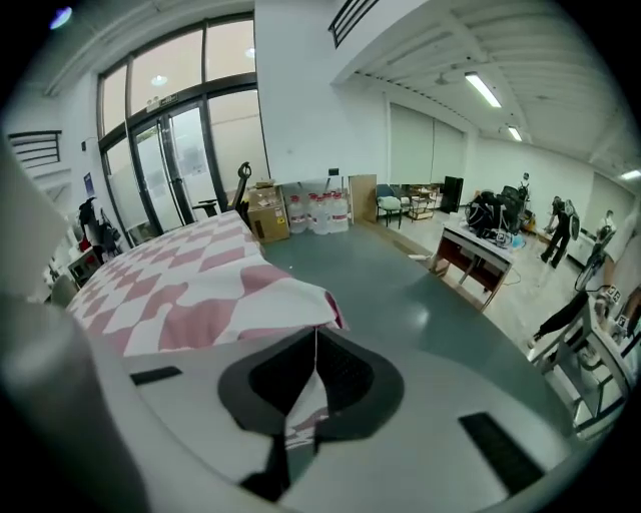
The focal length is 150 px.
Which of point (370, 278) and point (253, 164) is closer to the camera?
point (370, 278)

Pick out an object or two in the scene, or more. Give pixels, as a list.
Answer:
- windows [180, 150]

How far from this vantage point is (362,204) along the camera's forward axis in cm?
287.0

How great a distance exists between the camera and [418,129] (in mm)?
2609

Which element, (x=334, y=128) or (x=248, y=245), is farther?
(x=334, y=128)

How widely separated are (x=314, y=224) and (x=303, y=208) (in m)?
0.31

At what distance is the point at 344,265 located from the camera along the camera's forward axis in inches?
57.84

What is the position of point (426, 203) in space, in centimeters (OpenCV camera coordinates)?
(273.4, -124.4, 327.2)

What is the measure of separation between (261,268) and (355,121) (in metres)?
3.18

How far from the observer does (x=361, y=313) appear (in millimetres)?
980

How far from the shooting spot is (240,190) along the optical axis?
1438 mm

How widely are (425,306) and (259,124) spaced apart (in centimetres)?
332.8

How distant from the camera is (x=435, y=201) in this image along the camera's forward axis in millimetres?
3351

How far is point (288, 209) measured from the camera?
7.014 ft

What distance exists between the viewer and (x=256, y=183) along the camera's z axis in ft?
6.79

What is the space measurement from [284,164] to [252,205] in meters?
0.91

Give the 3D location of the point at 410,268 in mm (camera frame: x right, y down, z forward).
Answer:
(880, 147, 1320)

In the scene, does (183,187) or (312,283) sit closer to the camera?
(312,283)
